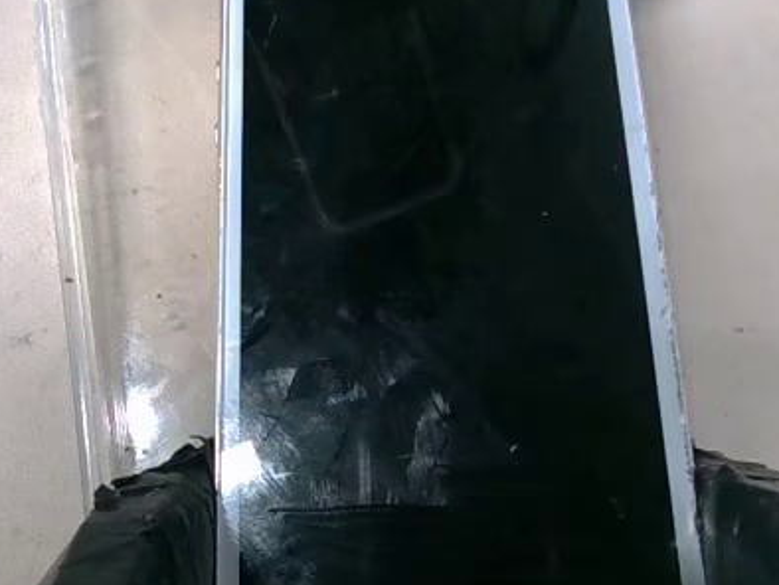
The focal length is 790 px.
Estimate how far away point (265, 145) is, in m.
0.103
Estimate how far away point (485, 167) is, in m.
0.100
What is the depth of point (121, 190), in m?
0.115
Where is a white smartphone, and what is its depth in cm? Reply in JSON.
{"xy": [461, 574], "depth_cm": 8.8}
